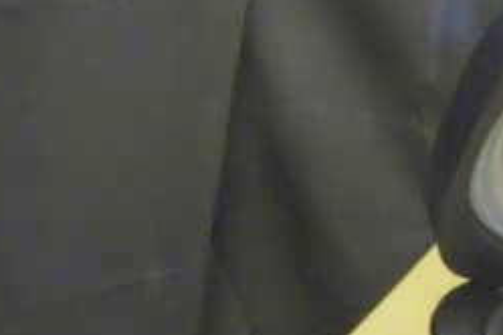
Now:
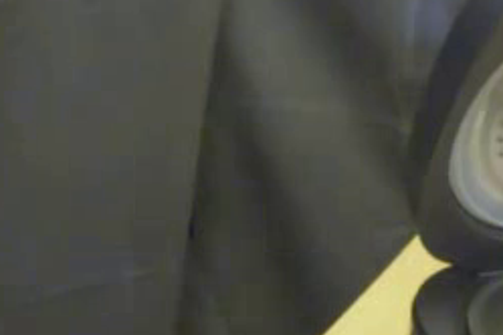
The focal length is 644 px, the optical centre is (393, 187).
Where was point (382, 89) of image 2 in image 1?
[406, 93]
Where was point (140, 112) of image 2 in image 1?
[164, 115]
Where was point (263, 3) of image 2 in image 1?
[288, 6]
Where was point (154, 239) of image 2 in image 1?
[177, 240]
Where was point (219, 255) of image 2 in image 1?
[241, 256]
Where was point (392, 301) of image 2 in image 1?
[411, 312]
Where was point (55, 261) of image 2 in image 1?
[78, 262]
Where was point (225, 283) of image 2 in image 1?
[247, 284]
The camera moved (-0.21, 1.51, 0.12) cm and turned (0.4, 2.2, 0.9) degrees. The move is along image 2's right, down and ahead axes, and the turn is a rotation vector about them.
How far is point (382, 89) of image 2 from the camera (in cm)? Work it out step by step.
Same point in image 1: (406, 93)
Lens distortion: too large to triangulate
Depth by eye ≈ 90.4 cm
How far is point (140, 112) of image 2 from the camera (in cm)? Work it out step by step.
Same point in image 1: (164, 115)
Lens distortion: too large to triangulate
Depth by eye ≈ 80.9 cm
